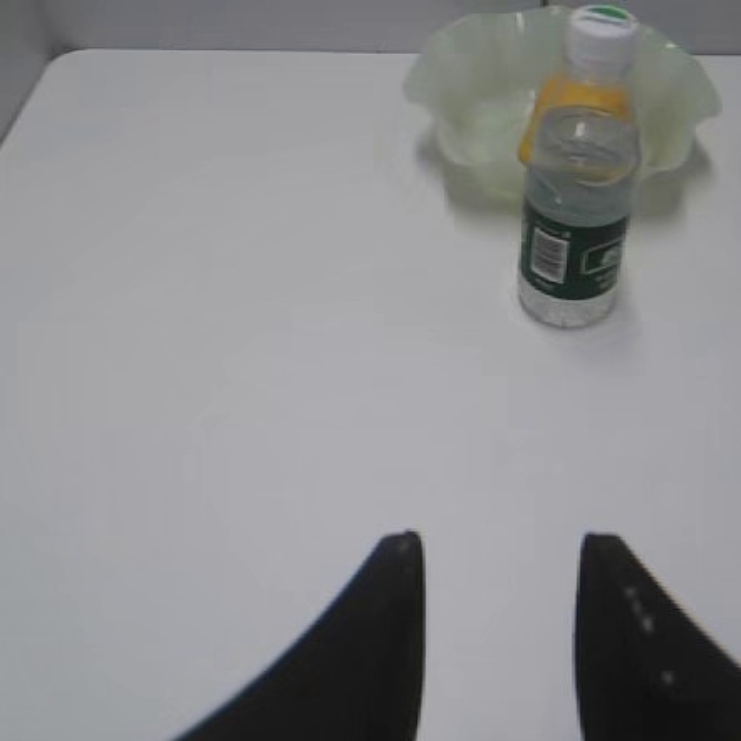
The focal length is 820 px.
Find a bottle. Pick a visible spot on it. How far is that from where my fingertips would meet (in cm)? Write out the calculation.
Where the fingertips would meet: pixel (499, 616), depth ≈ 12.0 cm
Bottle: pixel (584, 151), depth ≈ 39.8 cm
Ahead = object depth - fingertip depth = 39.8 - 12.0 = 27.8 cm
Right of the fingertips ≈ 4.7 cm
Down from the fingertips ≈ -14.2 cm
Straight-line distance = √(ahead² + right² + down²) = √(27.8² + 4.7² + (-14.2)²) = 31.6 cm
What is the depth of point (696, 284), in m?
0.51
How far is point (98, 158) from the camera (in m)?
0.57
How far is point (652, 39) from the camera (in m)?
0.60
